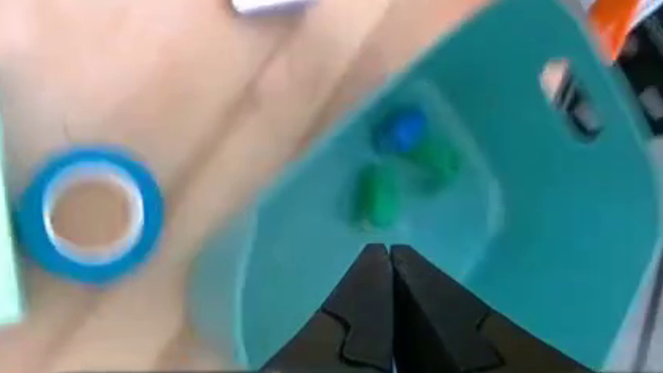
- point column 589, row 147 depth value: 13.5 in.
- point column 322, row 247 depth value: 12.7 in.
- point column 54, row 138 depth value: 9.8 in.
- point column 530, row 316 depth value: 13.8 in.
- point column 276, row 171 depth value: 12.3 in.
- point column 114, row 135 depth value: 10.5 in.
